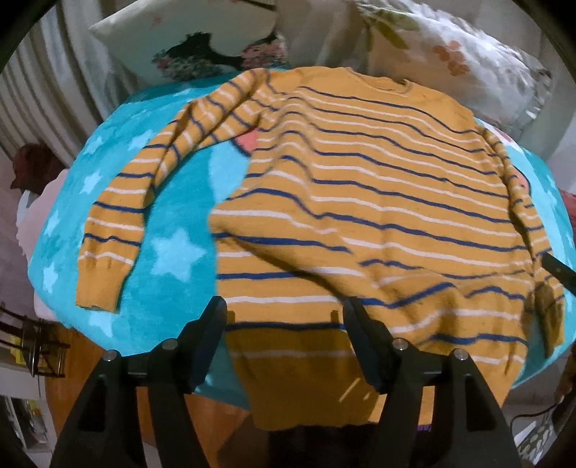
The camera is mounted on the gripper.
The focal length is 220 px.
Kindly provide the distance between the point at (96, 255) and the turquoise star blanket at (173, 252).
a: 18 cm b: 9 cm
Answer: b
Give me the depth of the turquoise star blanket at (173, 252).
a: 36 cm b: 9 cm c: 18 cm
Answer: c
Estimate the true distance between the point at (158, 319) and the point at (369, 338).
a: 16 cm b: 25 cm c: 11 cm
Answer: a
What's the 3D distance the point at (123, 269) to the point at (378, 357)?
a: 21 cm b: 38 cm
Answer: a
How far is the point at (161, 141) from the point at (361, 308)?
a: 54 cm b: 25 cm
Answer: b
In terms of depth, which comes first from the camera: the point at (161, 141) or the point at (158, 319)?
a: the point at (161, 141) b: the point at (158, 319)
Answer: b
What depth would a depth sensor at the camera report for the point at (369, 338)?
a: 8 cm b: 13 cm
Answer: a
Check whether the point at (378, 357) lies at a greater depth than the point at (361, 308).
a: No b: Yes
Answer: a
